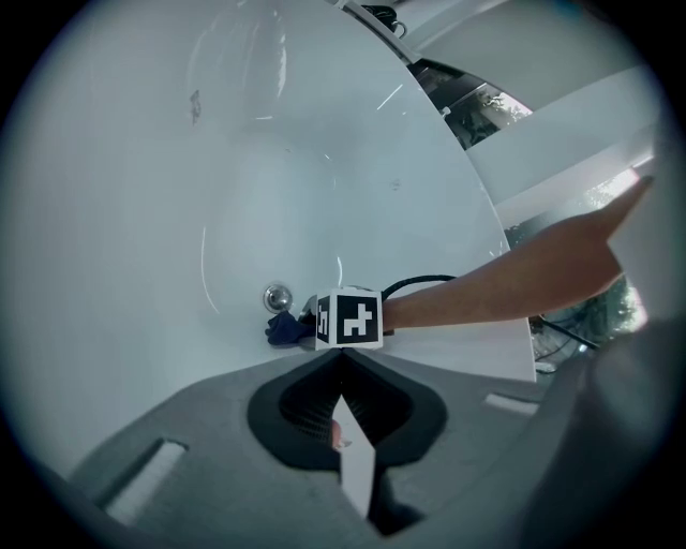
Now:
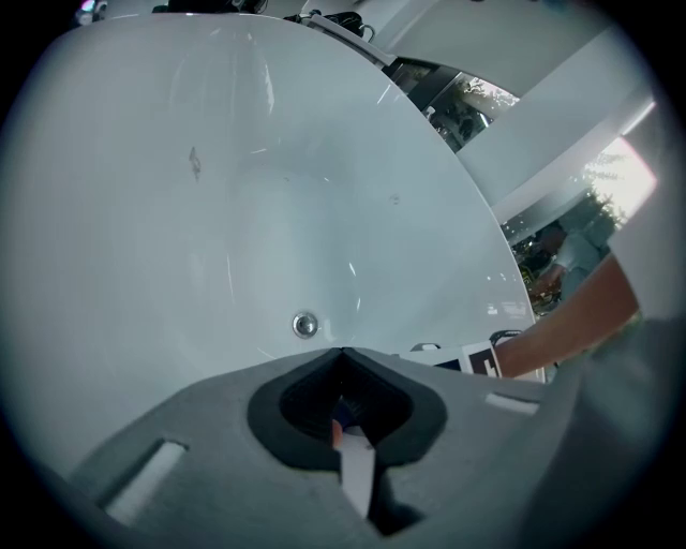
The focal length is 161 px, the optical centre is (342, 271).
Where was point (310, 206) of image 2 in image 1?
[305, 180]
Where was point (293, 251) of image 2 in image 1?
[278, 221]
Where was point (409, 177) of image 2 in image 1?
[413, 166]
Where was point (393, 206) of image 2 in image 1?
[392, 192]
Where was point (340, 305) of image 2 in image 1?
[319, 285]
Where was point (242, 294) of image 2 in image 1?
[214, 255]
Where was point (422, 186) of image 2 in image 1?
[425, 175]
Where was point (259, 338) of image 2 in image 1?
[223, 305]
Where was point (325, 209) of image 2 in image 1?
[320, 186]
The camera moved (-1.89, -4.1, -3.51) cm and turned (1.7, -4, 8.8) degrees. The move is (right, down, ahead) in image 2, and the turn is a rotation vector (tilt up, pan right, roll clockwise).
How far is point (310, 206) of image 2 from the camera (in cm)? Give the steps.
In image 1: (305, 180)
Lens distortion: too large to triangulate
Estimated depth ≈ 56.9 cm
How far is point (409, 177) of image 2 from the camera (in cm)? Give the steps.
In image 1: (413, 166)
Lens distortion: too large to triangulate
Estimated depth ≈ 43.7 cm
